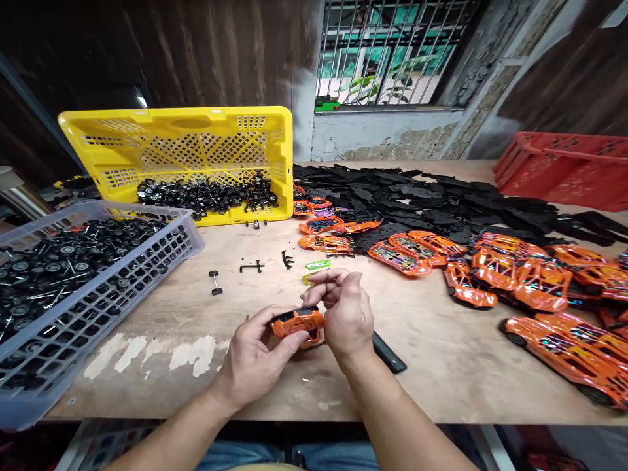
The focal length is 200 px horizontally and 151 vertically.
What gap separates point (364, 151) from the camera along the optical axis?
6.945ft

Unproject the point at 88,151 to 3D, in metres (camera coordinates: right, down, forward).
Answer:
(-0.485, -0.245, 0.349)

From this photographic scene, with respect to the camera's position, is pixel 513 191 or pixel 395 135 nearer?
pixel 513 191

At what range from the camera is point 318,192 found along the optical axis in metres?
0.76

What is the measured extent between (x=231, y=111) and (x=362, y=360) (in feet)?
1.93

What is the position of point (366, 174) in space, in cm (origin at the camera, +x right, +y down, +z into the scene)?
(21.1, -34.0, 91.1)

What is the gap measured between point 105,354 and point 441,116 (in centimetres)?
272.8

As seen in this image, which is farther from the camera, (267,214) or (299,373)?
(267,214)

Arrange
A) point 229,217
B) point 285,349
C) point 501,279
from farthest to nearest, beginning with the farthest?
point 229,217
point 501,279
point 285,349

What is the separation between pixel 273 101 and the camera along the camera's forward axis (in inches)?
61.92

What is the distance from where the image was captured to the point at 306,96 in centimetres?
155.2

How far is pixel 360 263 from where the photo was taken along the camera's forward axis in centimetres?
48.4

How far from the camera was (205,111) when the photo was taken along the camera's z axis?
38.5cm

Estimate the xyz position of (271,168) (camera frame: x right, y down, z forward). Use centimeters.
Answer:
(-14.0, -28.8, 63.6)

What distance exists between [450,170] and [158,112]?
48.97 inches

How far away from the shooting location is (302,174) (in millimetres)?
928

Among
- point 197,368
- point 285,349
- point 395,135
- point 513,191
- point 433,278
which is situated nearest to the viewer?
point 285,349

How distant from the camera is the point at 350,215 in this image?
24.38 inches

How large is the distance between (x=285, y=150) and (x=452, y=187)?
2.188 feet

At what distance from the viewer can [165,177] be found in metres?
0.56

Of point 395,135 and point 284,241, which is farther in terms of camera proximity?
point 395,135

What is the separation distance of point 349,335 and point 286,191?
0.46m

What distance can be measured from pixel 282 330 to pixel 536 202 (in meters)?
1.01
